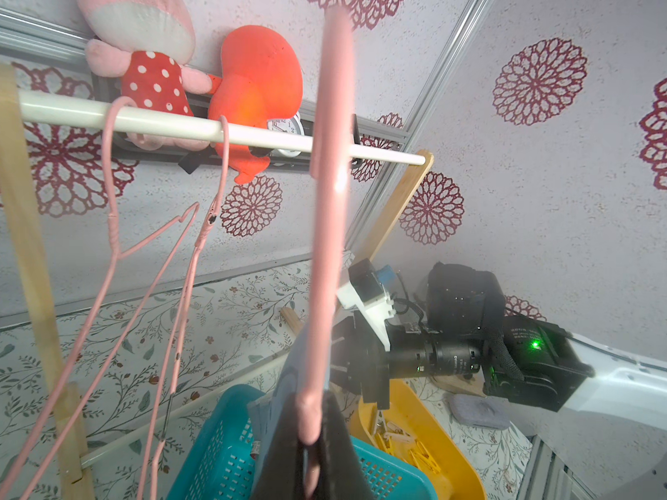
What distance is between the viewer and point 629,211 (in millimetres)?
614

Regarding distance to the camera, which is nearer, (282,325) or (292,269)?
(282,325)

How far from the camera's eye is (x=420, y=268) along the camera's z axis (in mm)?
932

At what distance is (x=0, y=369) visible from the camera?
0.377 m

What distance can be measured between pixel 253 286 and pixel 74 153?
42.6 cm

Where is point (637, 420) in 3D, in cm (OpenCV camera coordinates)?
(28.4, 14.9, 28.2)

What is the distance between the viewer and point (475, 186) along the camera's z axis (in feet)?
2.589

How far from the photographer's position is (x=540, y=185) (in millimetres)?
697

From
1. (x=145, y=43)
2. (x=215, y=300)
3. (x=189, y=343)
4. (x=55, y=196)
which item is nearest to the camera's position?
(x=145, y=43)

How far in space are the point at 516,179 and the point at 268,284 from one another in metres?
0.679

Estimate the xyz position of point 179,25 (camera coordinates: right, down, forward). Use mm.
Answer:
(-176, -240, 306)

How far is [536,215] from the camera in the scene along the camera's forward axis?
711 mm

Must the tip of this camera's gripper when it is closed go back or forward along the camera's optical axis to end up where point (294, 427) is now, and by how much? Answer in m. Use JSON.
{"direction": "back", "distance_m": 0.027}

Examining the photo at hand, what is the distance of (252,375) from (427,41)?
82.2 cm

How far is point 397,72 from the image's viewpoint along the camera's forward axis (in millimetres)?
691

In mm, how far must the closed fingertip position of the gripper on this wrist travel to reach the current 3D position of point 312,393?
29

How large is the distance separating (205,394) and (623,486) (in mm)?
907

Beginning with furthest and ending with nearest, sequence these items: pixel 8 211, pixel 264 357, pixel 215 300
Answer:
pixel 215 300, pixel 264 357, pixel 8 211

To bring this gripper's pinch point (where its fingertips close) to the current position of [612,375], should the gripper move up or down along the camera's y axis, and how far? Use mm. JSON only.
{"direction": "down", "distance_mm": 59}

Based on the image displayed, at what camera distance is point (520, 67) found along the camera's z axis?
0.684 meters

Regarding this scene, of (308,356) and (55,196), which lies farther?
(55,196)

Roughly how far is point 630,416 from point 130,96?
0.584m

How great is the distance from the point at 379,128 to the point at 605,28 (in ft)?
1.509

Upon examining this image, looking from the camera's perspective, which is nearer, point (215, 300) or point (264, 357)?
point (264, 357)

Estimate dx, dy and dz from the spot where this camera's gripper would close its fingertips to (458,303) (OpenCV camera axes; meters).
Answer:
(0.127, 0.000, 0.186)

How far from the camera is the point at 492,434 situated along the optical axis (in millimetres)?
690

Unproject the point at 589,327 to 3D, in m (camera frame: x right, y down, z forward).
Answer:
(0.580, 0.166, 0.674)
